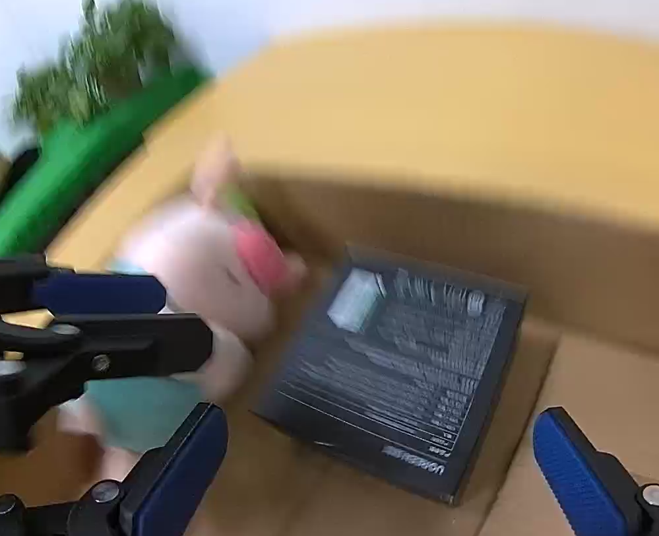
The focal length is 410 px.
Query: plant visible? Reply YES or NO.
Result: YES
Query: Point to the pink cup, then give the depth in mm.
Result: I can't tell, because I don't see any pink cup.
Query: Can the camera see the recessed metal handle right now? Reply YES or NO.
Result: NO
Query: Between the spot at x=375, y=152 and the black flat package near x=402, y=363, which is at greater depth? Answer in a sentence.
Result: It's the spot at x=375, y=152.
